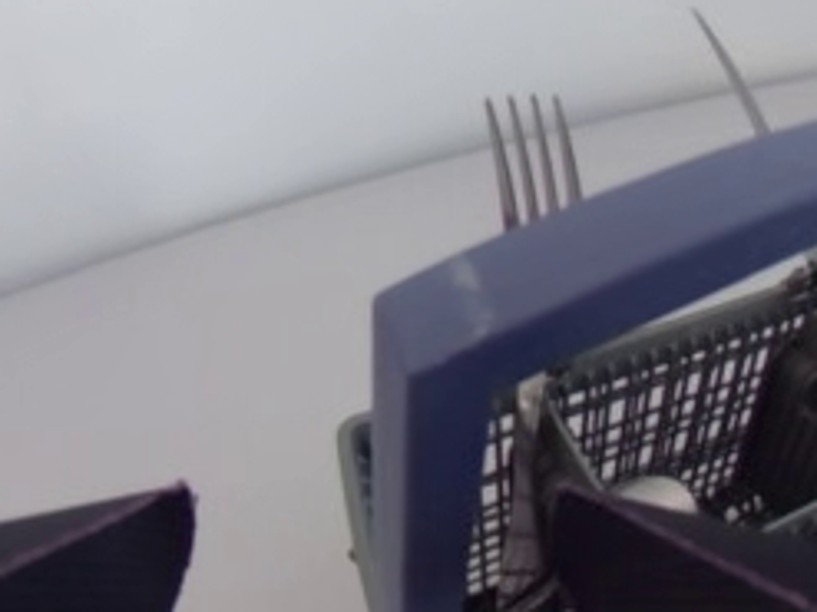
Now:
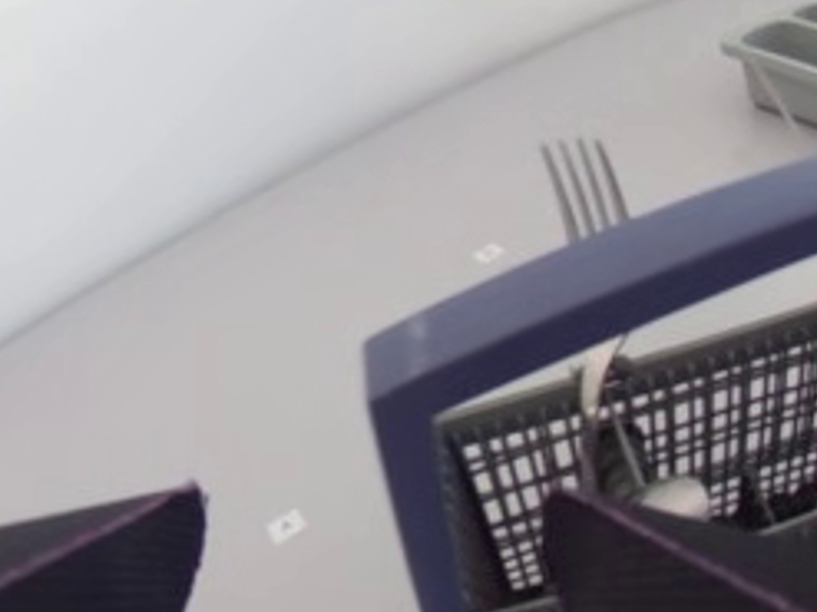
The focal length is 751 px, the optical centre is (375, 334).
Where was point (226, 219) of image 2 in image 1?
[348, 198]
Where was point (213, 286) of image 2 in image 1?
[324, 289]
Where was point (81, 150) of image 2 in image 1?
[185, 66]
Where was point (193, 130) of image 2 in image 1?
[334, 75]
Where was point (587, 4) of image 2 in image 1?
[800, 52]
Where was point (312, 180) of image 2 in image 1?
[466, 176]
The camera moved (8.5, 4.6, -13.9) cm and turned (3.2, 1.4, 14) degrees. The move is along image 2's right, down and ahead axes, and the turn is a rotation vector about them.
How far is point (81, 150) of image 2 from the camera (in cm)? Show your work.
In image 1: (185, 66)
Lens distortion: too large to triangulate
Estimated depth ~ 61.0 cm
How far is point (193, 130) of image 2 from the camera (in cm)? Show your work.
In image 1: (334, 75)
Lens distortion: too large to triangulate
Estimated depth ~ 65.1 cm
